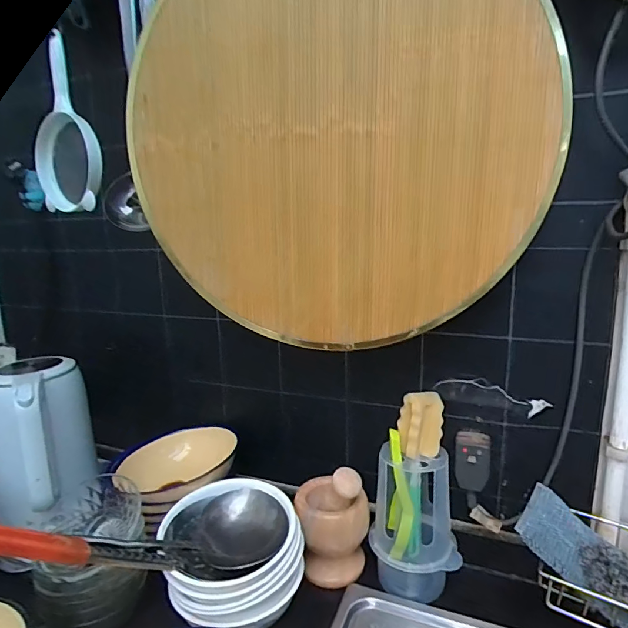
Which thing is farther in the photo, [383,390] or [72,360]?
[72,360]

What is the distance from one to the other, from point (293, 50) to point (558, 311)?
1.409 ft

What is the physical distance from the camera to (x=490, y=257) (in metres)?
0.466

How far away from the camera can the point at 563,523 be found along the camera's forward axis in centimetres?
45.1

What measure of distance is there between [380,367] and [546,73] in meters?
0.393

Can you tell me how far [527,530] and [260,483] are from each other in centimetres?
33.1

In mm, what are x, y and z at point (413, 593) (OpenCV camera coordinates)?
(131, 367, 578)

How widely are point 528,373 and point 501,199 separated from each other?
237mm

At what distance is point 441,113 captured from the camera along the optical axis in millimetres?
444

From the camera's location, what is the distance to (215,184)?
50.2 centimetres

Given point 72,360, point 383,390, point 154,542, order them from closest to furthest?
point 154,542
point 383,390
point 72,360

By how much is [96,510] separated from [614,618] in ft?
1.953

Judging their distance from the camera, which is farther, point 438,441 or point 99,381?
point 99,381

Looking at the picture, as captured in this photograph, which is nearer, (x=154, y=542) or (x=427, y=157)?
(x=427, y=157)

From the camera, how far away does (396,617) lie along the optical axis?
54.1 cm

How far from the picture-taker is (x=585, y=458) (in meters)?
0.554

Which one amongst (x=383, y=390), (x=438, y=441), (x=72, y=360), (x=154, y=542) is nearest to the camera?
(x=154, y=542)

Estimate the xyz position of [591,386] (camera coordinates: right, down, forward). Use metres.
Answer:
(0.335, 0.088, 0.532)

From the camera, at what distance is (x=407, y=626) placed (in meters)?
0.535

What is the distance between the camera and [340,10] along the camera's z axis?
0.436 metres

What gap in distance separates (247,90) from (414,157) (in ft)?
0.628

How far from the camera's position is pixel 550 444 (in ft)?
1.831

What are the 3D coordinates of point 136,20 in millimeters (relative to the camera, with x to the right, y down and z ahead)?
(-214, -353, 530)
